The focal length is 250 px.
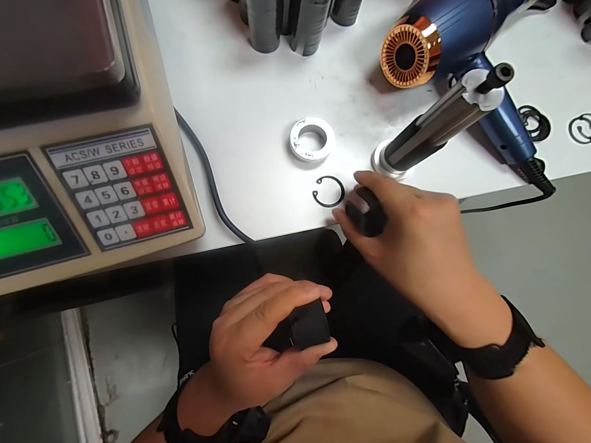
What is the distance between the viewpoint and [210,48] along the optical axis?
0.951 feet

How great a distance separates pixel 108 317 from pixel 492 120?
1.207 metres

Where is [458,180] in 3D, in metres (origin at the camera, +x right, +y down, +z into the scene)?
(0.219, -0.056, 0.339)

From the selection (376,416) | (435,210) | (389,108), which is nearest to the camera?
(435,210)

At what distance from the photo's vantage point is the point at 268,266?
2.813 feet

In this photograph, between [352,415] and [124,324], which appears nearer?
[352,415]

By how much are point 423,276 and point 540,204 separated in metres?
1.427

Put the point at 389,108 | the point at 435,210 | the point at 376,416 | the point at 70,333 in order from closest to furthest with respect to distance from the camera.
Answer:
the point at 435,210, the point at 376,416, the point at 389,108, the point at 70,333

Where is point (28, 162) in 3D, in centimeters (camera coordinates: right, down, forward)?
(-18.9, -4.2, 17.9)

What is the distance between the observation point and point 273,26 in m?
0.278

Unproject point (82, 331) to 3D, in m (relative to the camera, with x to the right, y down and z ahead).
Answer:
(-0.741, 0.381, 0.878)

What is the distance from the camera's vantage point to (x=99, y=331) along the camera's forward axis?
0.905m

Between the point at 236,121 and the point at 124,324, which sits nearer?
the point at 236,121

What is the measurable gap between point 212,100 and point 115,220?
0.164 metres

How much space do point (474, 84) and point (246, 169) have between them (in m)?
0.212

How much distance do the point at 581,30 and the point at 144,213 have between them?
0.590m

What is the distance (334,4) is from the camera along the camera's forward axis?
0.994 ft

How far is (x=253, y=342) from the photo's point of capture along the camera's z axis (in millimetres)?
191

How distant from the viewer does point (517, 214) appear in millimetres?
1234

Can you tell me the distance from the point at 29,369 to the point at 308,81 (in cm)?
117.3

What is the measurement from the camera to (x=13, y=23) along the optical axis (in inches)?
20.24

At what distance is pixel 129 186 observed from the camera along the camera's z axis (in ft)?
0.654
